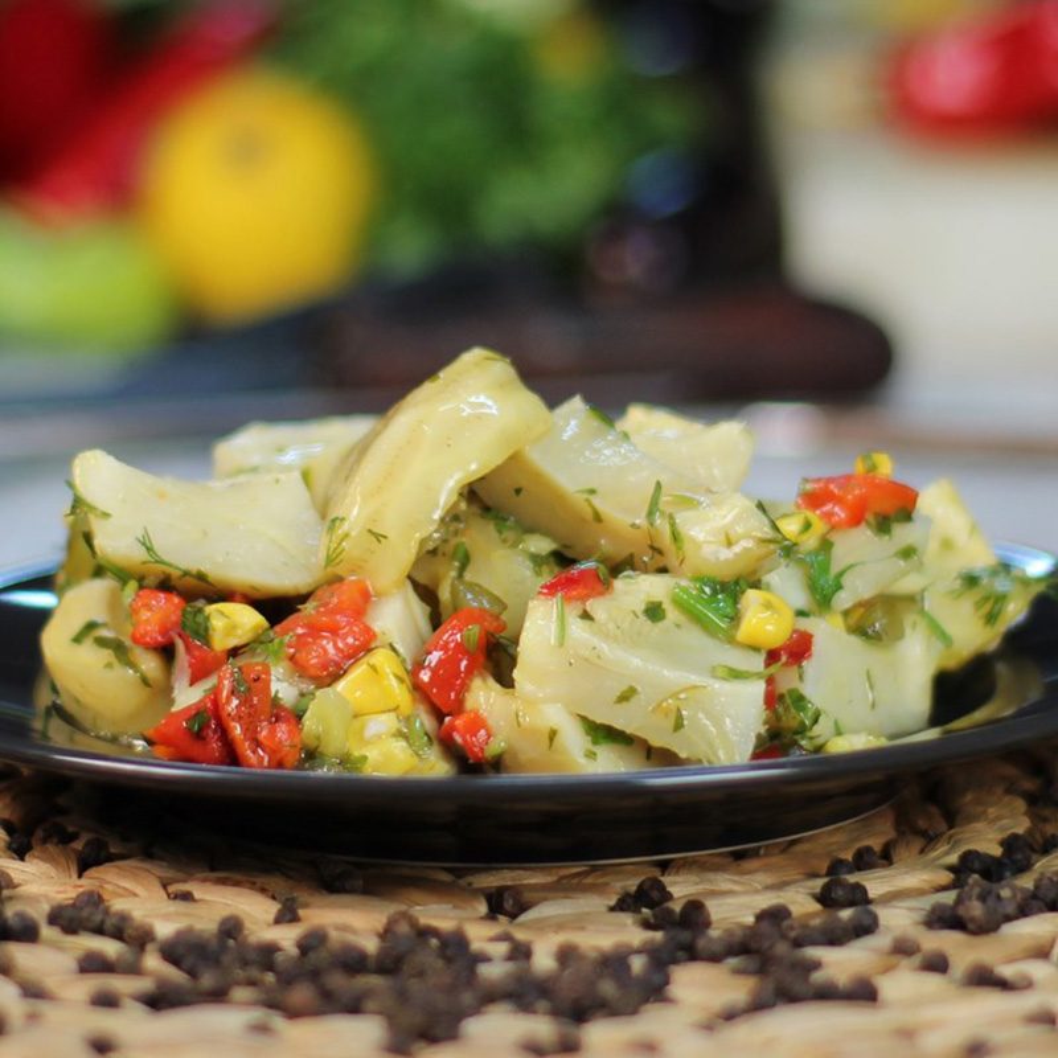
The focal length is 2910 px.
- What's the 3D distance the artichoke heart piece near (623, 503) to the corn kernel near (377, 684)?
- ~4.2 centimeters
- how far is it the artichoke wedge near (201, 529) to the chopped red pepper near (854, 497)
- I'd say 8.8 centimeters.
- What's the spatial distance between the chopped parsley near (991, 589) and the yellow lemon near (255, 196)?
- About 45.0 centimeters.
- what is distance of the artichoke wedge near (201, 529) to the camera
- 38.2 centimeters from the camera.
- Tell me if pixel (410, 868) is beyond 18 centimeters from the camera. Write 1 for yes and 0 for no.
- 1
